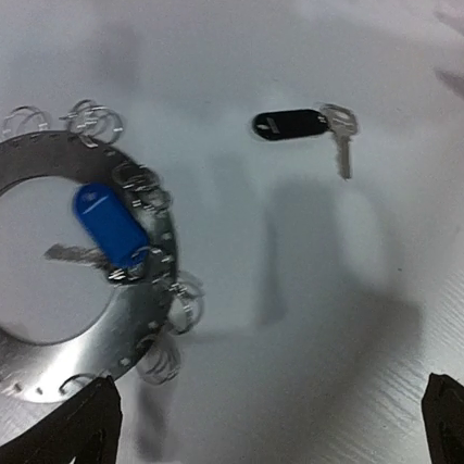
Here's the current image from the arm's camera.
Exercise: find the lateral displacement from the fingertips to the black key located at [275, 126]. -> 5 mm right, roughly.
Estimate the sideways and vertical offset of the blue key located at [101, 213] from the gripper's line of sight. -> Correction is 81 mm left and 13 mm up.
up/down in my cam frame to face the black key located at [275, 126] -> Up.
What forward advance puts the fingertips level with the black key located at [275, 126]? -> 155 mm from the fingertips.
